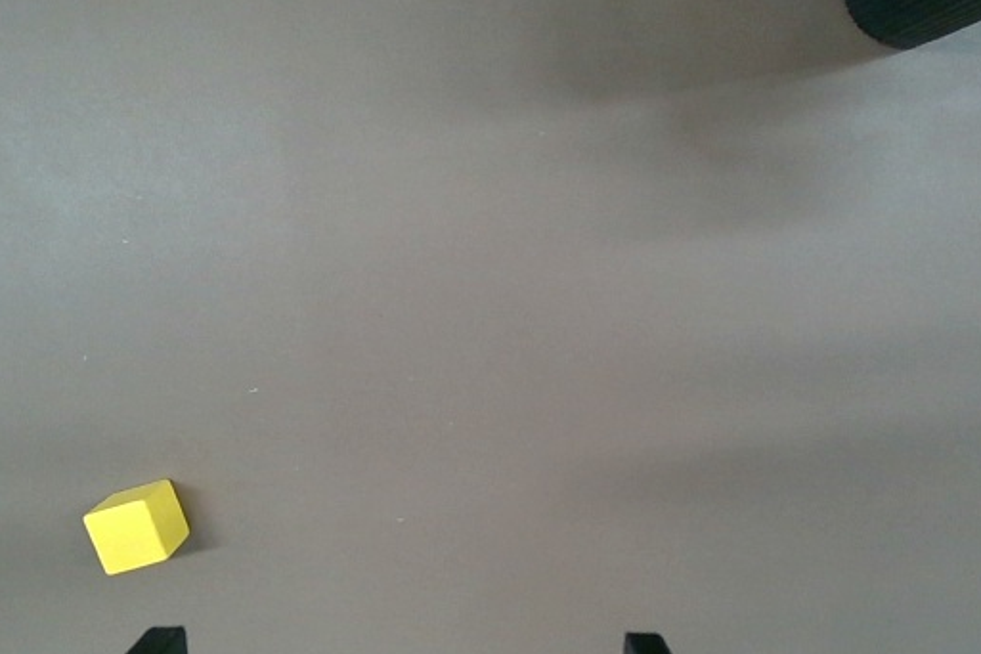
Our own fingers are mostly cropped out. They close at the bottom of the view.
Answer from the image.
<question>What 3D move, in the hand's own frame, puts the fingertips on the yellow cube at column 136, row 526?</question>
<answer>Left: 22.1 cm, down: 8.8 cm, forward: 36.4 cm.</answer>
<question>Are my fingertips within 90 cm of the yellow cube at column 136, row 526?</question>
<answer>Yes.</answer>
